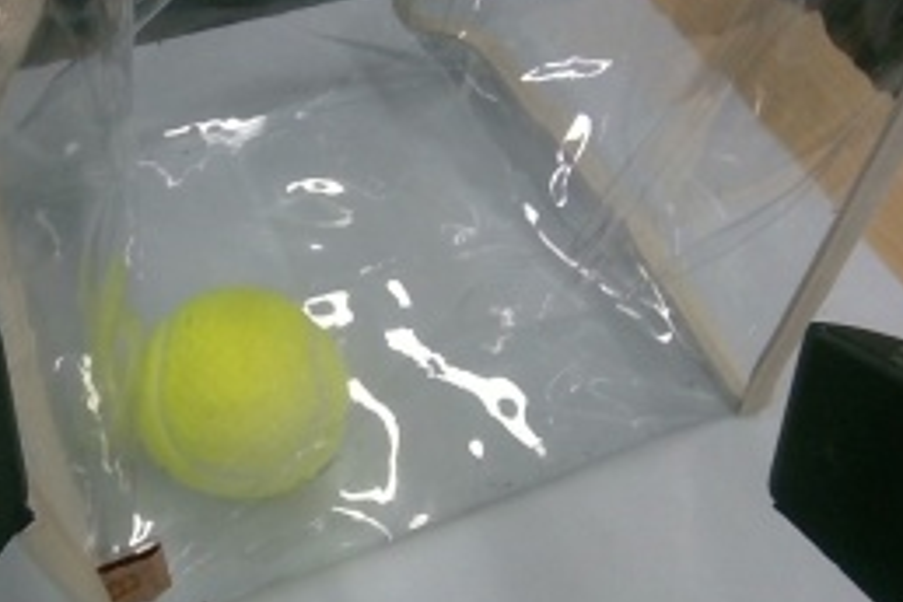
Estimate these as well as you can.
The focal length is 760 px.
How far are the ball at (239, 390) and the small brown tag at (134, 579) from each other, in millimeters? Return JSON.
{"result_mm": 58}

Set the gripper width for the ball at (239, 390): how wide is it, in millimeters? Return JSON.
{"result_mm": 65}

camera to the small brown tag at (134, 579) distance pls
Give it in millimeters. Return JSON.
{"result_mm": 204}

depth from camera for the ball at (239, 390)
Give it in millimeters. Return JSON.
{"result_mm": 214}

